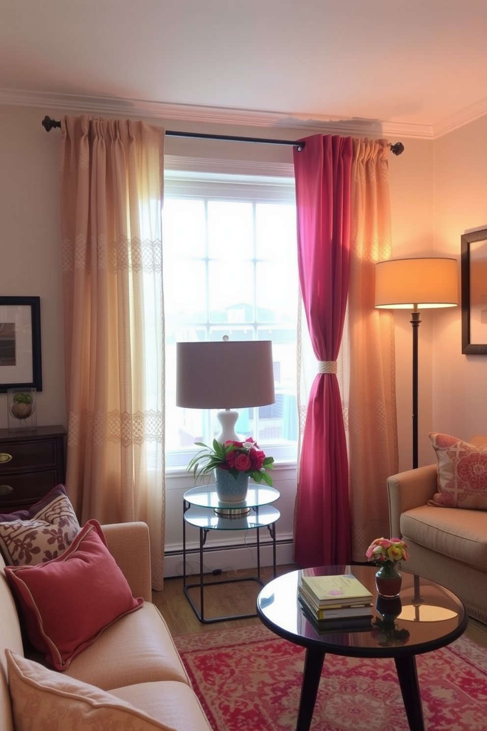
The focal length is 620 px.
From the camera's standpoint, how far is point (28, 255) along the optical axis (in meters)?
3.44

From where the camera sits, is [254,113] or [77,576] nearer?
[77,576]

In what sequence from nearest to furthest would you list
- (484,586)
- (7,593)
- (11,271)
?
1. (7,593)
2. (484,586)
3. (11,271)

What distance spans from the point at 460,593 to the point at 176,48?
2.95m

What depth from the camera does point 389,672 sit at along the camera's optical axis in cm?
261

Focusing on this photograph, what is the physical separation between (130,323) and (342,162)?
1626mm

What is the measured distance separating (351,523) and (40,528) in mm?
2259

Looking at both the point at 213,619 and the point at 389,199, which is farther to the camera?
the point at 389,199

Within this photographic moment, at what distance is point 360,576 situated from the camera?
250 cm

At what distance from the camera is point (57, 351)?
351 centimetres

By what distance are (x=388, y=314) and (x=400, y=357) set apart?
0.33 m

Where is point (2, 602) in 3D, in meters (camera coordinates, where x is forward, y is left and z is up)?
(1.67, 0.65, -0.64)

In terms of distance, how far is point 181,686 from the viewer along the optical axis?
177cm

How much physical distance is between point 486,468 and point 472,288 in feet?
3.88

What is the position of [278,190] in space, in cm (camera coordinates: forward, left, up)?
(404, -22, 114)

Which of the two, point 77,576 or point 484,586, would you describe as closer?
point 77,576

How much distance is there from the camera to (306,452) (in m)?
3.81

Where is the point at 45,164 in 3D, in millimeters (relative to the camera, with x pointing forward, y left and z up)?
(3455, 1098, 1115)

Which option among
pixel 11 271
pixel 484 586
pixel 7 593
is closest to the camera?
pixel 7 593

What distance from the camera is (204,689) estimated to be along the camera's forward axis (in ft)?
8.21

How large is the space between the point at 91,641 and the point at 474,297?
116 inches

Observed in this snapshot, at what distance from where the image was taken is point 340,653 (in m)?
1.91

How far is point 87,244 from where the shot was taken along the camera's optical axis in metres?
3.40
